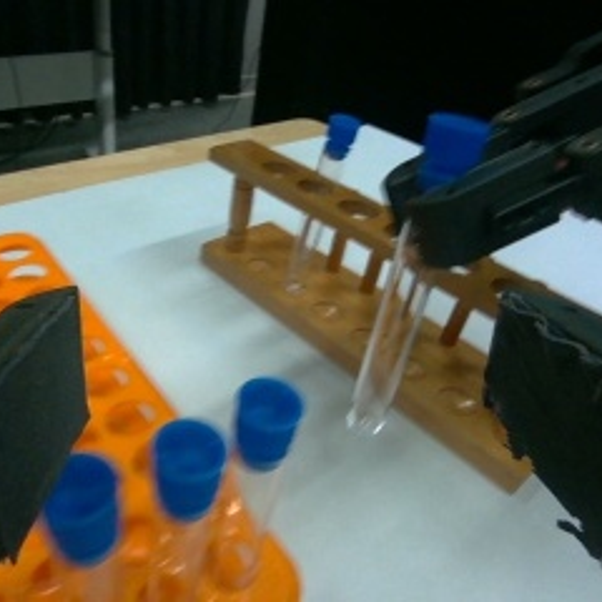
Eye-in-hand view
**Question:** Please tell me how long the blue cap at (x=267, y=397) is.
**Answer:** 2 cm.

